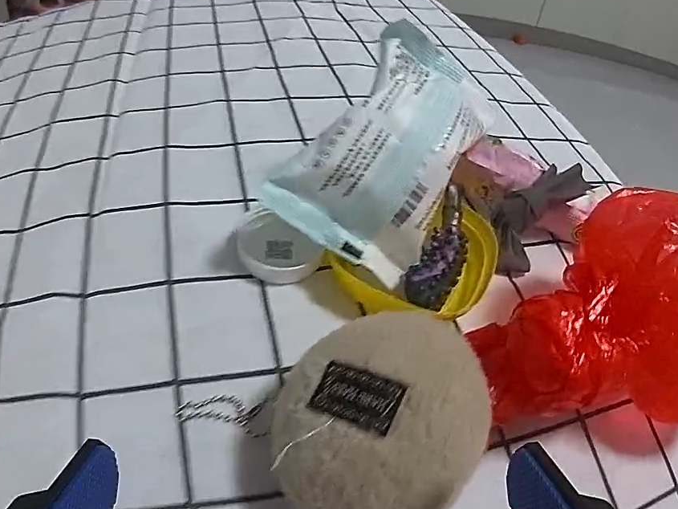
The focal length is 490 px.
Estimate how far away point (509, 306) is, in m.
0.211
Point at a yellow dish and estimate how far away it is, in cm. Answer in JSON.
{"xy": [359, 283], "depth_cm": 19.1}
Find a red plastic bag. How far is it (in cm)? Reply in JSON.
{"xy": [667, 311], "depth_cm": 14.6}
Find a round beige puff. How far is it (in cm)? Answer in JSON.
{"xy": [363, 490], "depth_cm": 12.3}
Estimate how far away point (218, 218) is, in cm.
22.4
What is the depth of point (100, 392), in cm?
16.9
